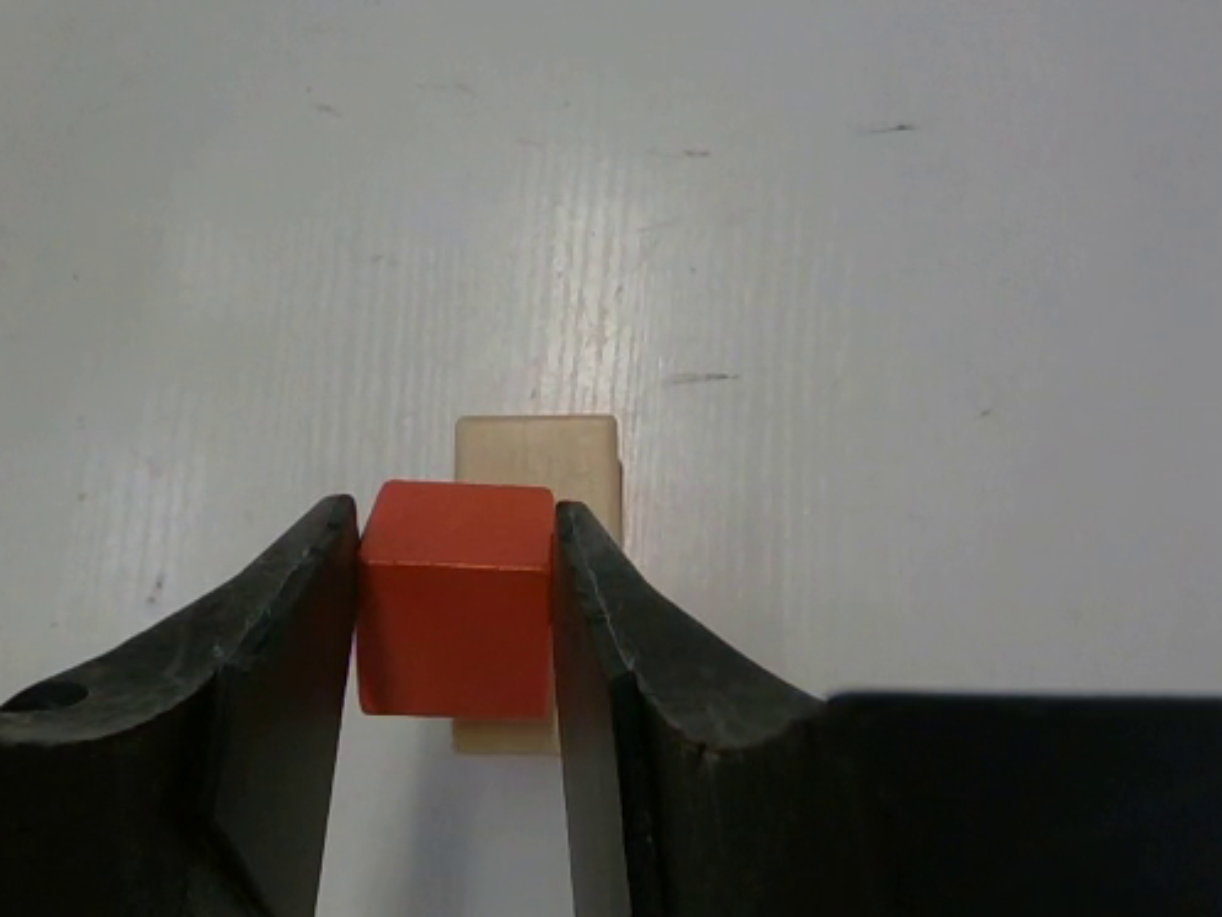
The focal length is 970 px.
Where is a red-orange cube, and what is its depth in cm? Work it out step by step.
Pixel: (456, 554)
Edges: (452, 715), (458, 484)
Size in pixels = √((458 - 452)² + (715 - 484)²) = 231 px
Physical size ≈ 3.6 cm
Depth = focal length · physical size / size in pixels = 970 · 3.6 / 231 = 15.1 cm
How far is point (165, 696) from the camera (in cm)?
7.4
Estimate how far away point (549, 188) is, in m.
0.266
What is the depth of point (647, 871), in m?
0.059
